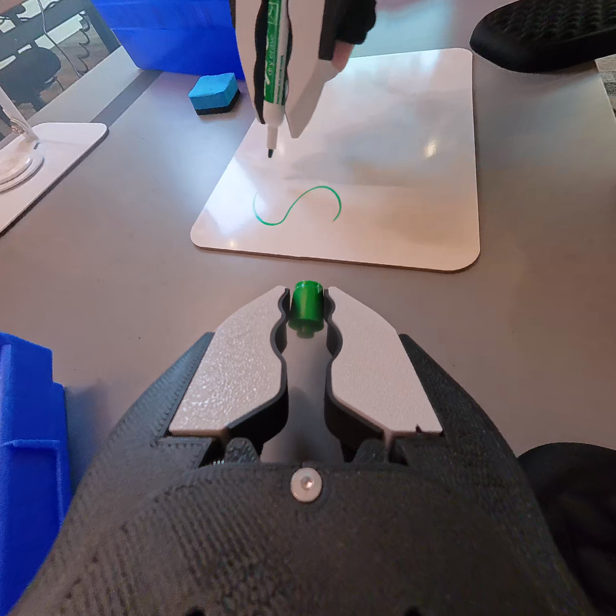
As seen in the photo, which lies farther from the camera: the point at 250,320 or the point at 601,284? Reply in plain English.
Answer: The point at 601,284 lies farther out.
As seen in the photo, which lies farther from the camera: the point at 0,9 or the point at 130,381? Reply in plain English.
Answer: The point at 0,9 lies farther out.
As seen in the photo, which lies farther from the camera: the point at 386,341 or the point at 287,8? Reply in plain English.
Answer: The point at 287,8 lies farther out.
